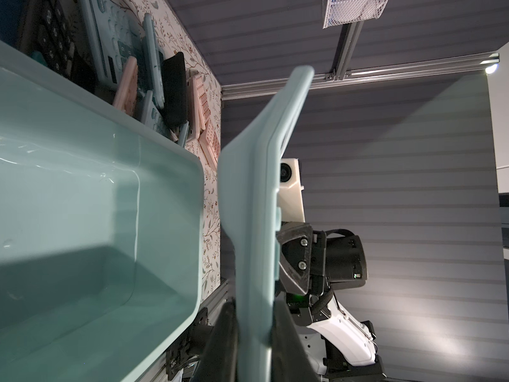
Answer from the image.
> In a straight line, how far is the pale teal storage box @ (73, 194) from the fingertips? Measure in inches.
Distance is 11.4 inches.
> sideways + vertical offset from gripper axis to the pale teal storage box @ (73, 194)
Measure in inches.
It's 8.8 inches left and 1.5 inches down in the gripper's frame.
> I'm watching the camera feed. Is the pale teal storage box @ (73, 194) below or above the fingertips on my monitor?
The pale teal storage box @ (73, 194) appears above the fingertips in the photo.
